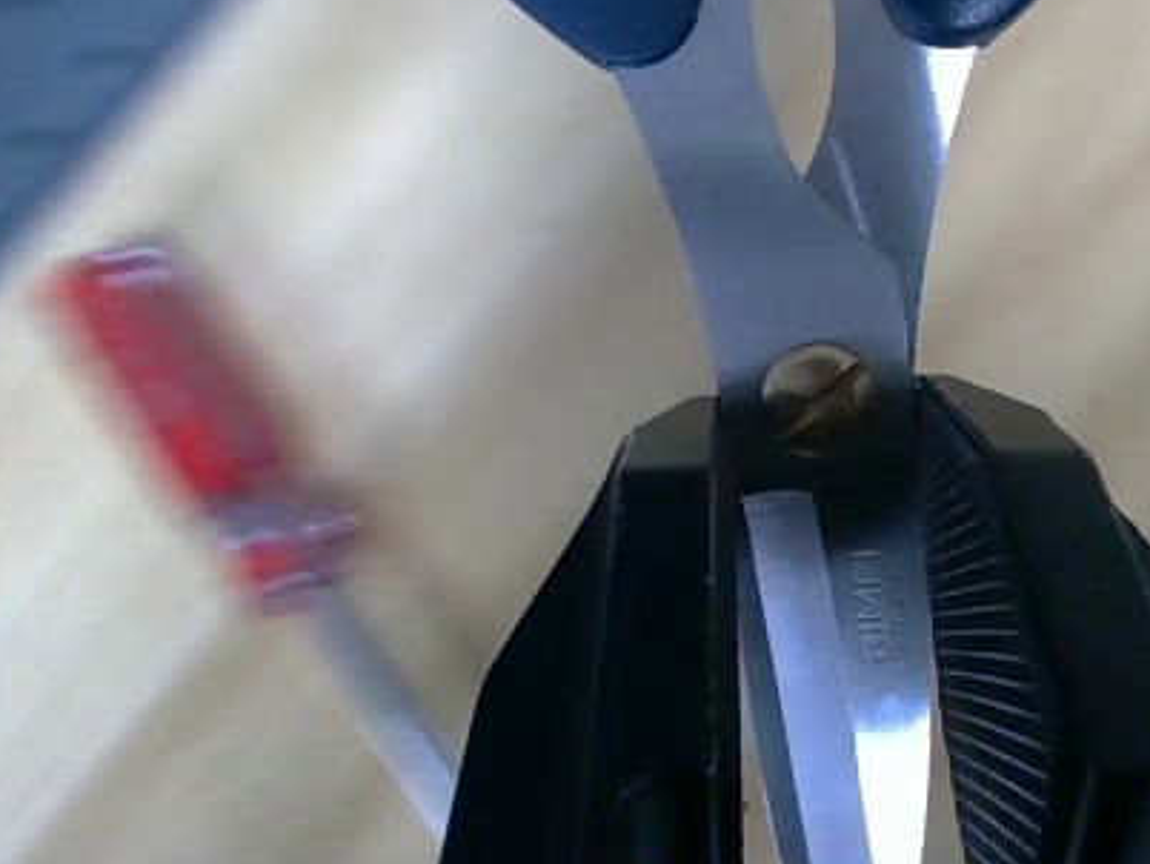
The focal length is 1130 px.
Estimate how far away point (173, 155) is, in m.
0.253
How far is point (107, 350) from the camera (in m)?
0.234
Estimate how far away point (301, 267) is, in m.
0.232
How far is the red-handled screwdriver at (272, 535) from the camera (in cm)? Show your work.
Physical span ~ 2.5 cm
Endpoints: (230, 564), (334, 493)
Apparent span = sqrt((334 - 230)**2 + (564 - 493)**2) = 126 px
Depth = focal length * physical span / apparent span = 1130 * 2.5 / 126 = 22.4 cm
